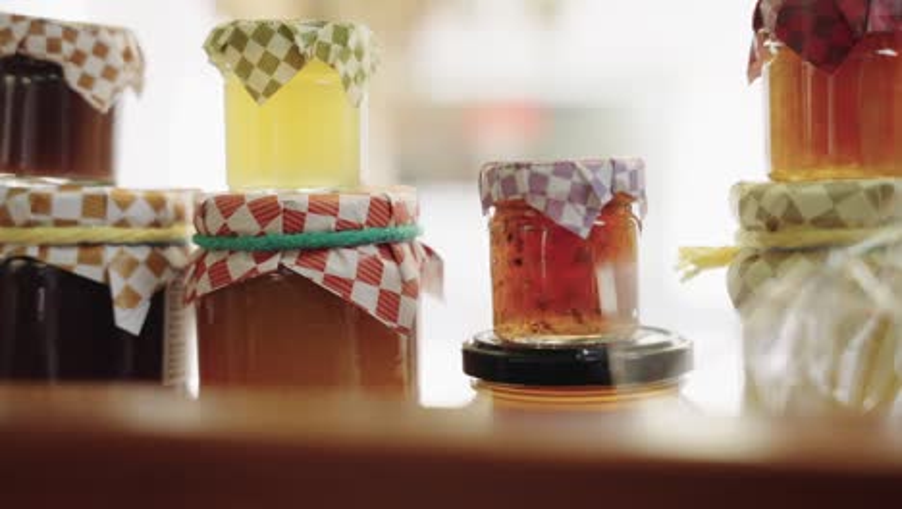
**teleop here, will the jam jar near [309, 292] fit between the pads at 4 centimetres open? (yes/no)**
No

**For this image, determine the depth of the fabric jar cover near [322, 267]. Report lengths in centimeters. Round it.**
54 centimetres

**how long the black metal lid near [581, 361] is, in centimeters? Round it.**
7 centimetres

**Measure the straight-line distance from the black metal lid near [581, 361] to the fabric jar cover near [322, 267]. Report lengths in centimeters. Round it.**
9 centimetres

